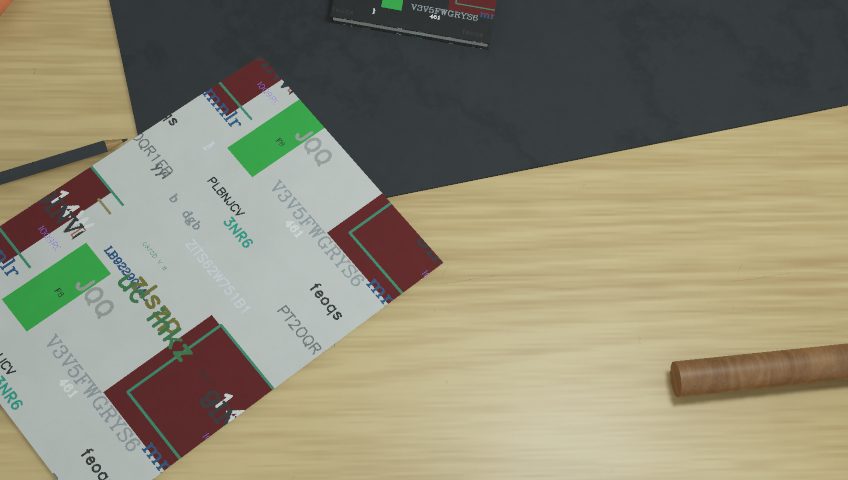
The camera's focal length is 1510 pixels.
Question: Would you say the spot at (x=156, y=239) sits under 160 centimeters away from the camera? Yes or no?
Answer: yes

Question: distance camera the spot at (x=424, y=414)
In cm, please.
Answer: approximately 102 centimeters

Question: What is the true 3D distance from the spot at (x=249, y=302) to the spot at (x=156, y=239)? In cm, please.
Answer: approximately 8 centimeters

Question: Q: distance between the spot at (x=267, y=249) and the spot at (x=192, y=210)? In cm, please.
Answer: approximately 6 centimeters

Question: How far away from the viewer does the spot at (x=192, y=210) sit? In cm, please.
Answer: approximately 106 centimeters

